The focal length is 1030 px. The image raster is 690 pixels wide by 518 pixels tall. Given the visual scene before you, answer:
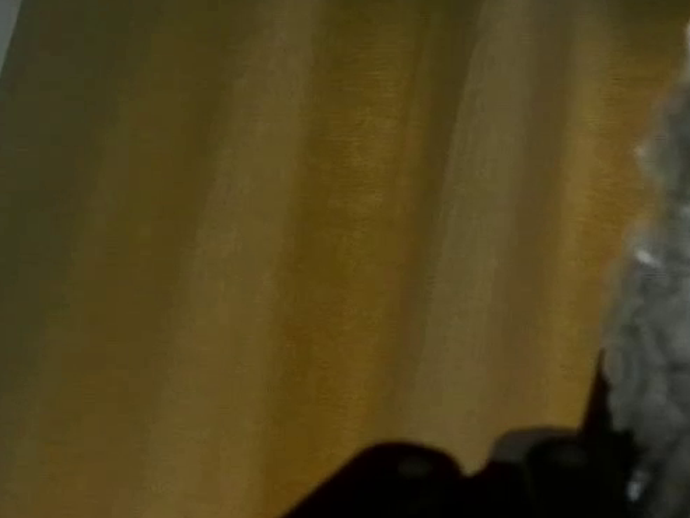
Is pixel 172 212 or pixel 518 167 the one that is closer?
pixel 518 167

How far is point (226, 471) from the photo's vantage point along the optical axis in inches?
40.63

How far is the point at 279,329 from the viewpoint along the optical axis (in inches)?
42.02

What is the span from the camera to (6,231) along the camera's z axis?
1.166 meters

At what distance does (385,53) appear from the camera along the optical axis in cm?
114.6

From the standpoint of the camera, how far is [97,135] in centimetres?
116.8

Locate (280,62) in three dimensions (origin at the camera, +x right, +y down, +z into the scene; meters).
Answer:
(-0.067, -0.210, 1.119)

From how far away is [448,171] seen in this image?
100.1cm

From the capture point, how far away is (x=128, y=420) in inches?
41.84

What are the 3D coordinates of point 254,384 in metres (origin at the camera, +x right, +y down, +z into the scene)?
(-0.090, 0.128, 1.050)

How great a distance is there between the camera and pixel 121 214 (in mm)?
1132

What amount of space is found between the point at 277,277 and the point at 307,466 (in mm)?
196

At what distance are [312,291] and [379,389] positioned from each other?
5.49 inches

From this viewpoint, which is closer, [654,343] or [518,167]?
[654,343]

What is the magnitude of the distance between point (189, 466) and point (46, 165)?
38.3cm

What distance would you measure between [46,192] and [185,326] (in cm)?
23.9

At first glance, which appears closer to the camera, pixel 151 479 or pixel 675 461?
pixel 675 461

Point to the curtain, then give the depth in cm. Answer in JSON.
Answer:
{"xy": [414, 209], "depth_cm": 103.3}
